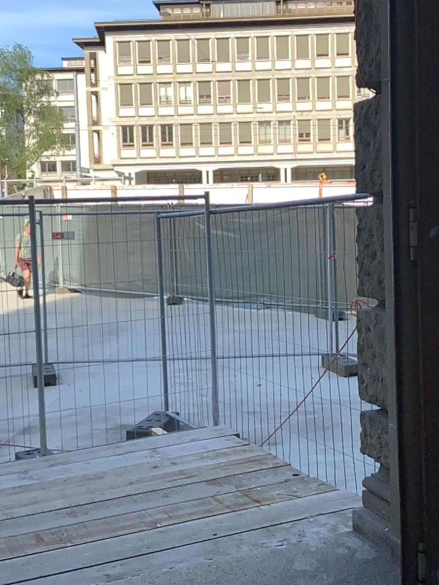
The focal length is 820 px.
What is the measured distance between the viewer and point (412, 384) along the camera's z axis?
3076 mm

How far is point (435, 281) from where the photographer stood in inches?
117

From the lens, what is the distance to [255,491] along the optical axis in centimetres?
469

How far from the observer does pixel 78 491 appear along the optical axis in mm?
4806

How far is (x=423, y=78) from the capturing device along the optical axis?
115 inches

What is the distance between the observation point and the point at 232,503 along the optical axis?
179 inches

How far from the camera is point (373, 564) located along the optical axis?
12.0ft

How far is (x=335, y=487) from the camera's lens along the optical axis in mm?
4699

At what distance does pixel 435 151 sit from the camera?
292cm
